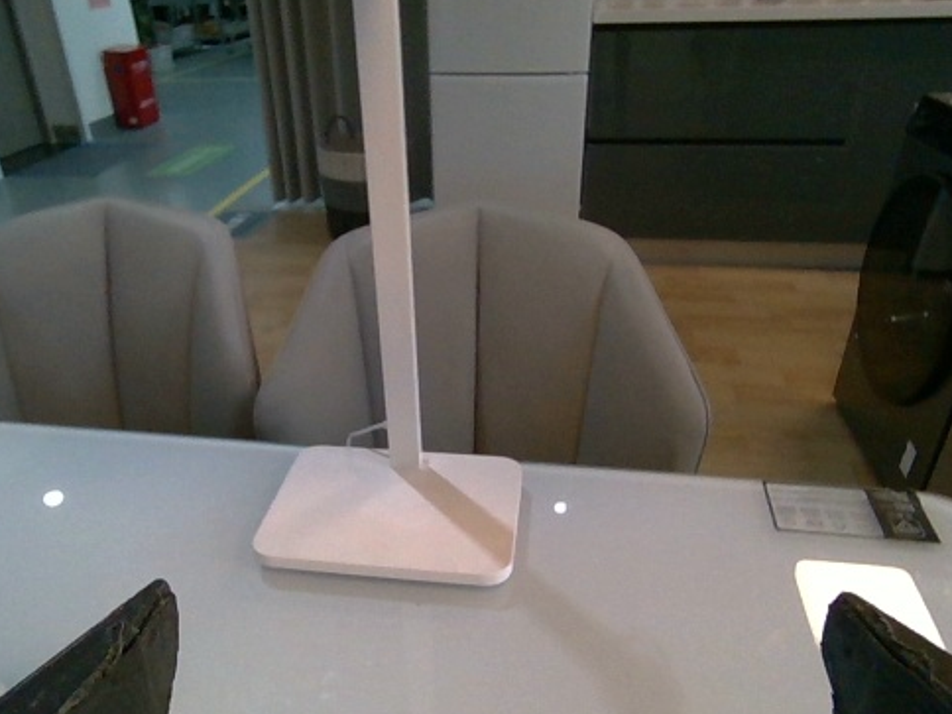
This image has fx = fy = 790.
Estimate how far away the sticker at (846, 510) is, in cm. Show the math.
Real span ~ 13.3 cm
Edge pixels: (770, 506), (925, 516)
Apparent span = sqrt((925 - 770)**2 + (516 - 506)**2) = 155 px
Distance = focal length * real span / apparent span = 790 * 13.3 / 155 = 67.8 cm
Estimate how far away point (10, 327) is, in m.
1.028
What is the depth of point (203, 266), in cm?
97.7
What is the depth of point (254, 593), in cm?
64.8
